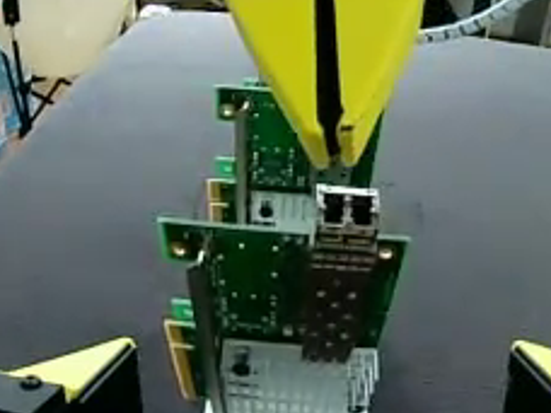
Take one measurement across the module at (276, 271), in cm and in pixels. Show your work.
True size ≈ 6.4 cm
Edges: (161, 245), (390, 297)
Size in the image = sqrt((390 - 161)^2 + (297 - 245)^2) = 235 px
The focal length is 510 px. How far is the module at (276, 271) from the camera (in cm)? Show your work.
Depth = focal length * true size / size in the image = 510 * 6.4 / 235 = 13.9 cm
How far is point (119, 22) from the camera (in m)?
1.41
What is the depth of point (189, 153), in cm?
41.1
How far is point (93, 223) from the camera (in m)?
0.33
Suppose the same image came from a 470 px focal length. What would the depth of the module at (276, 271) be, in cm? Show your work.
Depth = focal length * true size / size in the image = 470 * 6.4 / 235 = 12.8 cm
